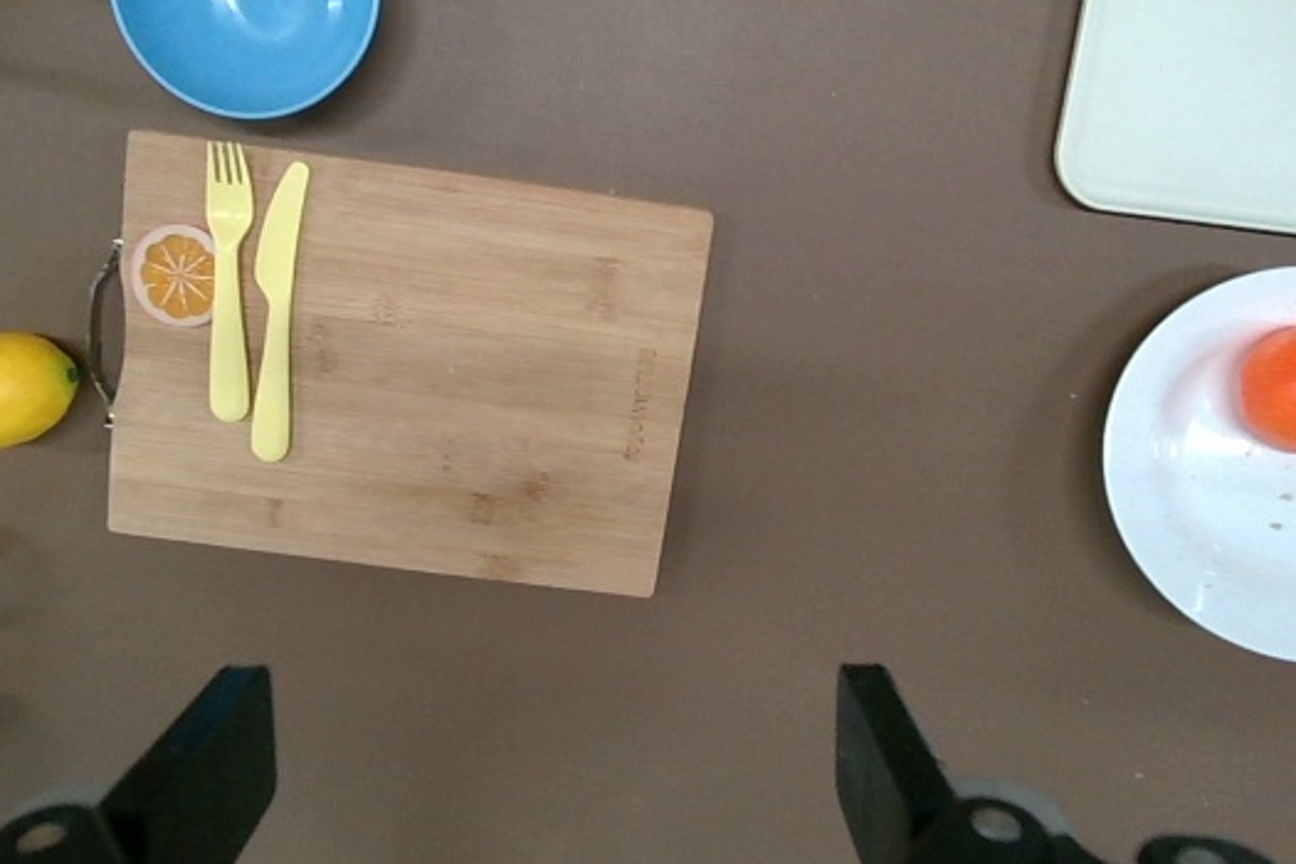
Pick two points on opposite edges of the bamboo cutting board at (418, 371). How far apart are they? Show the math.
Real size: about 32.1 cm
Endpoints: (128, 331), (683, 408)
Size in the image = sqrt((683 - 128)^2 + (408 - 331)^2) = 560 px
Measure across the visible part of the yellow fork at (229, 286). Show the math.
Real size: about 15.7 cm
Endpoints: (229, 144), (229, 420)
Size in the image = 420 - 144 = 276 px
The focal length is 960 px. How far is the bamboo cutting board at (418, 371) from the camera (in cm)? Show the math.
Depth = focal length * real size / size in the image = 960 * 32.1 / 560 = 55.0 cm
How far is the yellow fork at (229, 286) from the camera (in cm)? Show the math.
Depth = focal length * real size / size in the image = 960 * 15.7 / 276 = 54.6 cm
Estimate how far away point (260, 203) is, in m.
0.532
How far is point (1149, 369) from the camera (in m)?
0.567
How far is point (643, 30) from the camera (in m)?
0.537
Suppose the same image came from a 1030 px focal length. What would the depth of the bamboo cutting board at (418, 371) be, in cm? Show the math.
Depth = focal length * real size / size in the image = 1030 * 32.1 / 560 = 59.0 cm
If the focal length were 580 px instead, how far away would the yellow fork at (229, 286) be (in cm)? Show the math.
Depth = focal length * real size / size in the image = 580 * 15.7 / 276 = 33.0 cm
